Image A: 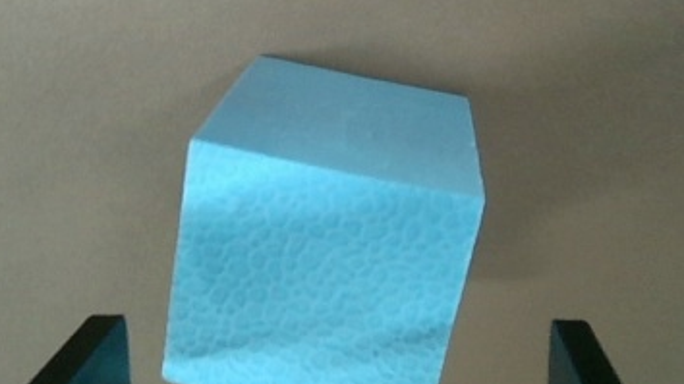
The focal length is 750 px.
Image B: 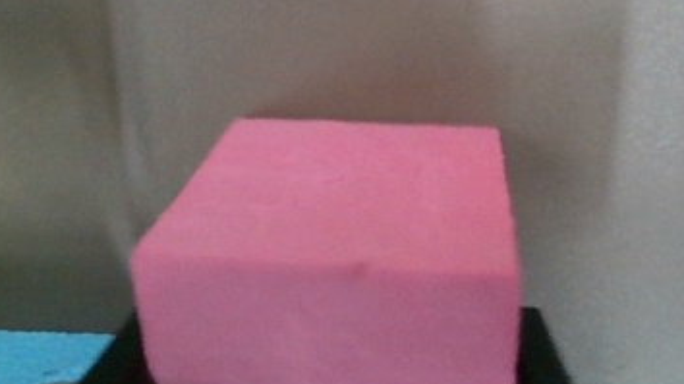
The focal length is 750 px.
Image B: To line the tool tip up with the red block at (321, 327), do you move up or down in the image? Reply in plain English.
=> Up.
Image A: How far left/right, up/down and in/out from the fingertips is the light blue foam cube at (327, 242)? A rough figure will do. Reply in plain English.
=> Approximately 0 cm to the left, 3 cm up and 1 cm back.
